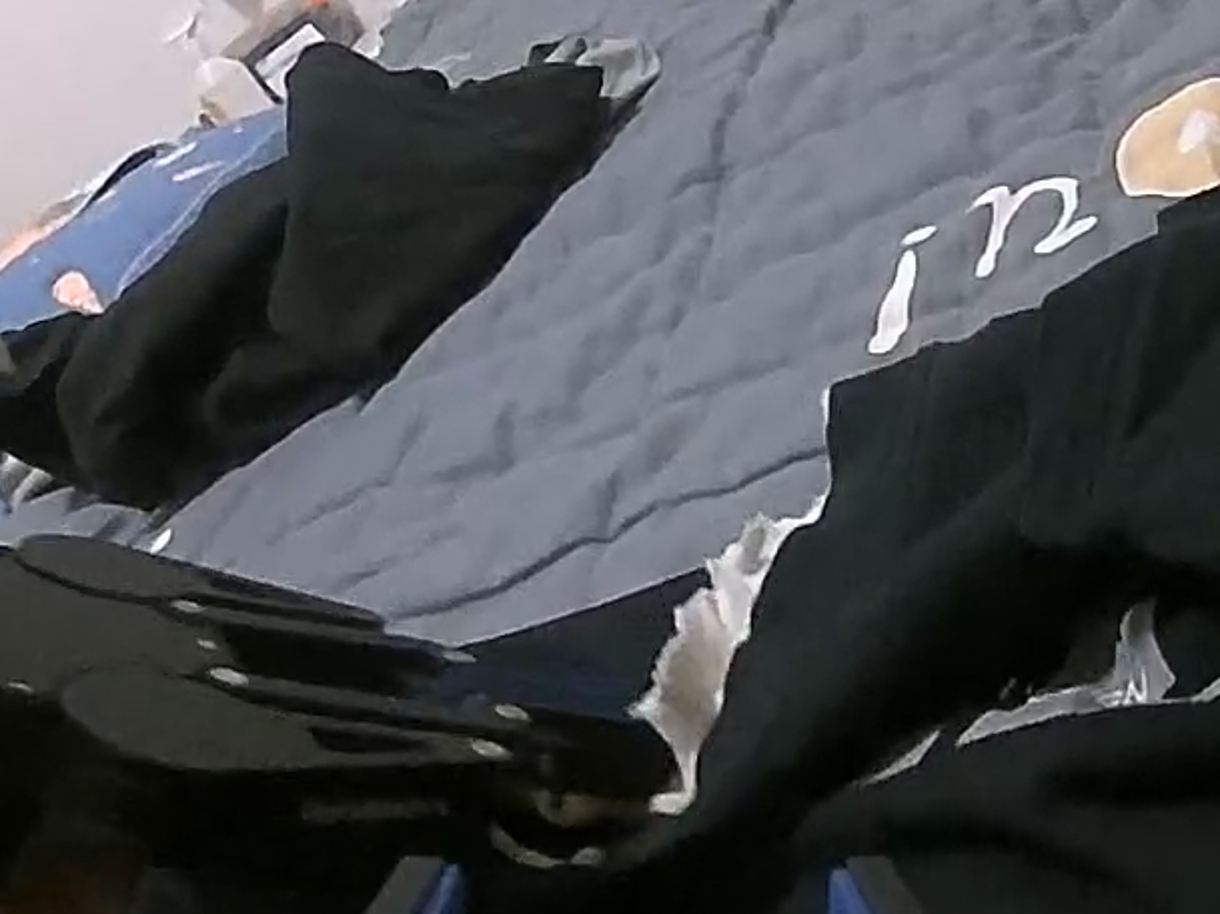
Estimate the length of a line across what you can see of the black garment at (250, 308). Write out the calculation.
True size ≈ 30.1 cm
Opposite edges: (70, 480), (494, 76)
Size in the image = √((494 - 70)² + (480 - 76)²) = 586 px
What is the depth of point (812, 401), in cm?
44.3
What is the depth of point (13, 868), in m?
0.251
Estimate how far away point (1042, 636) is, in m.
0.284
